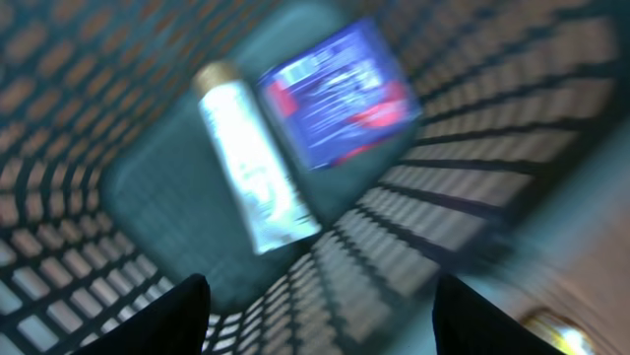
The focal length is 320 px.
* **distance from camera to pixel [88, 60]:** 255 mm
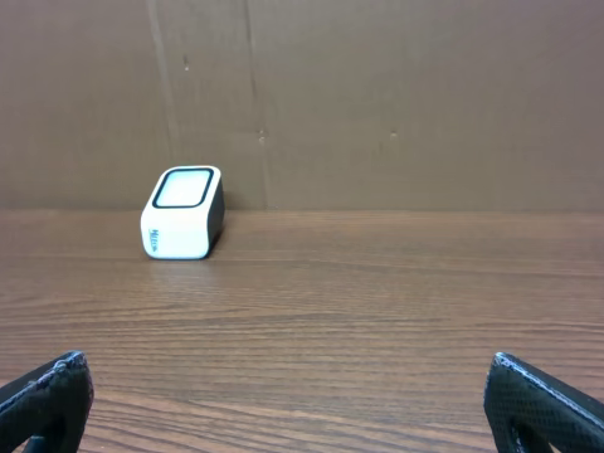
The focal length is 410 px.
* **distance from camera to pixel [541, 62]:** 529 mm
